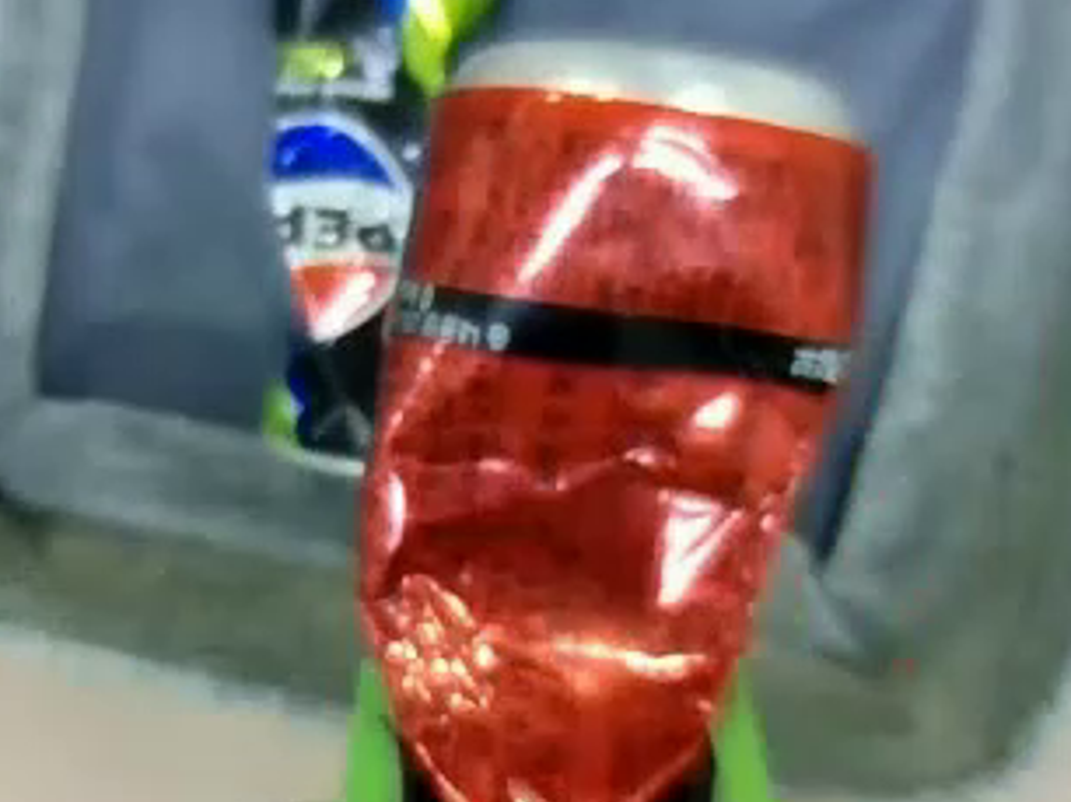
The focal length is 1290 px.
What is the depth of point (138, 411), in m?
0.316
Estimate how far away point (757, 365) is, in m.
0.126
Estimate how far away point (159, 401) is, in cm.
31.5
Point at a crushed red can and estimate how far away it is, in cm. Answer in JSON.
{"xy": [624, 309], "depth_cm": 12.5}
